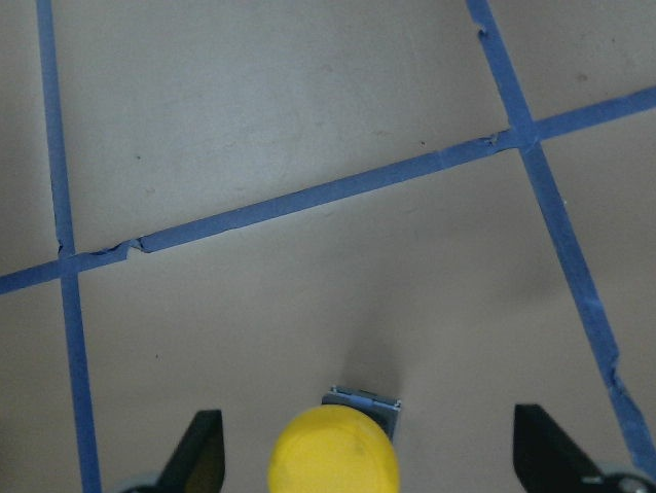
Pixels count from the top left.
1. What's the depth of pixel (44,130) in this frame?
27.9cm.
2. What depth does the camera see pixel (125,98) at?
27.2cm.
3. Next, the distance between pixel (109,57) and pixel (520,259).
25.5cm.
